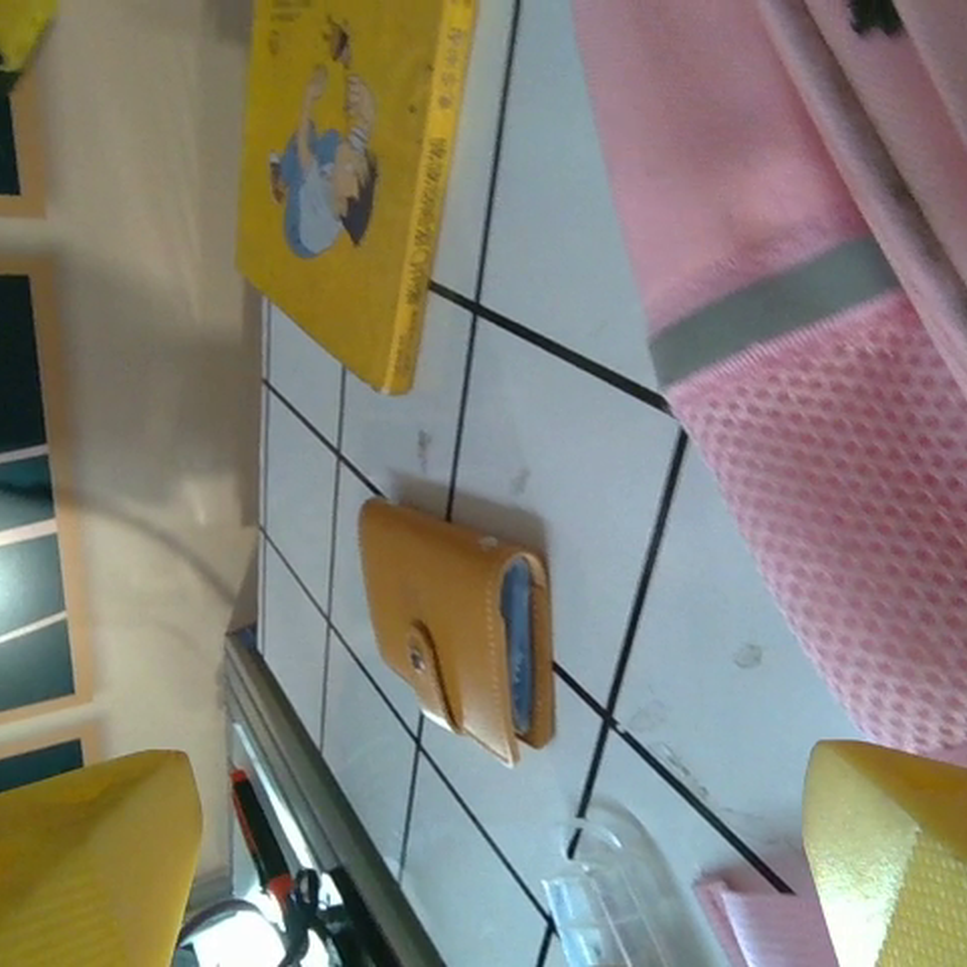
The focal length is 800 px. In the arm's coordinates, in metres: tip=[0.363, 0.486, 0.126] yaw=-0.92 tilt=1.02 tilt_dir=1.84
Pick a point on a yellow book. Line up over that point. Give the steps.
Yellow book: pixel (355, 79)
Going straight down, the gripper lands at: (846, 662)
Offset right in the image ≈ -0.214 m
Offset up in the image ≈ 0.159 m
Image right, in the arm's axes = (cos(yaw), sin(yaw)) = (cos(-0.92), sin(-0.92)) = (0.606, -0.796)
Image up, in the arm's axes = (-sin(yaw), cos(yaw)) = (0.796, 0.606)
Move = offset right × image right + offset up × image up = -0.214 × (0.606, -0.796) + 0.159 × (0.796, 0.606) = (-0.003, 0.267) m
Goal = tip + move = (0.363, 0.486) + (-0.003, 0.267) = (0.360, 0.753) m
Length of the move = √((-0.003)² + 0.267²) = 0.267 m
Lined up before moving (within 0.02 m)? 0.267 ≥ 0.02, so no
